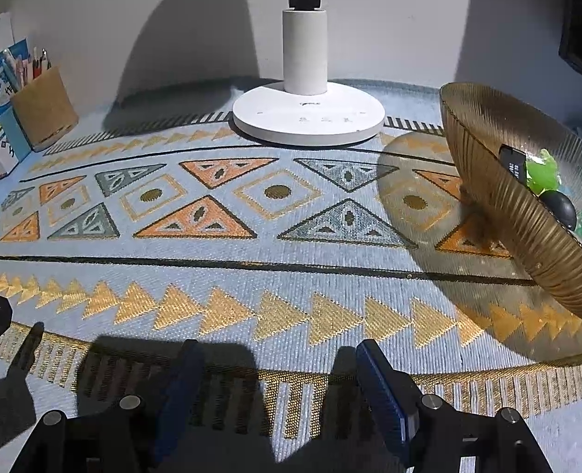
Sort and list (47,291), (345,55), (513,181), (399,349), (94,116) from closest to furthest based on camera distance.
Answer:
(513,181), (399,349), (47,291), (345,55), (94,116)

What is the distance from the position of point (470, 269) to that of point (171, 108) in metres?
0.367

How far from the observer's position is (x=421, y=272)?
152mm

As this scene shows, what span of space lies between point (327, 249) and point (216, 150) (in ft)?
0.472

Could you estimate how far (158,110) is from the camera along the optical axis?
0.327 meters

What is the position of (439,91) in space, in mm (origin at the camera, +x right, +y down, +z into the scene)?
(205, -207, 326)

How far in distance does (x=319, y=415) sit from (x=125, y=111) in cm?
44.0

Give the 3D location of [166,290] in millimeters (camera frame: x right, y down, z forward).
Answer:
(-68, 28, 145)

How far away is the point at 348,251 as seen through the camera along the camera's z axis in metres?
0.163

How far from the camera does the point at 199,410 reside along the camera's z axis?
103 millimetres

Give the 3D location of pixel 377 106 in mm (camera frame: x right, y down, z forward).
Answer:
(90, -137, 269)

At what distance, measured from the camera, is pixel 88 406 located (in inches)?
3.83

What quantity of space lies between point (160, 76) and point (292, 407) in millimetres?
434

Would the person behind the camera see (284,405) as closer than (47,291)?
Yes

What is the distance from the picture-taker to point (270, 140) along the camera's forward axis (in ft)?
0.780

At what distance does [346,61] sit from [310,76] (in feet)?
0.300

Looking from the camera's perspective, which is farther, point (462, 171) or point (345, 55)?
point (345, 55)

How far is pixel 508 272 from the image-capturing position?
15.1 centimetres

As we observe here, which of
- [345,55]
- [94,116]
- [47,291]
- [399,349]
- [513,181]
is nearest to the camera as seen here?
[513,181]

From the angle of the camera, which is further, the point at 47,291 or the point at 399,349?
the point at 47,291

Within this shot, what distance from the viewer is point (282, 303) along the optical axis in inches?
5.52

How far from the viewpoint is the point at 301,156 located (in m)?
0.230

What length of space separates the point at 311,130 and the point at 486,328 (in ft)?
0.635
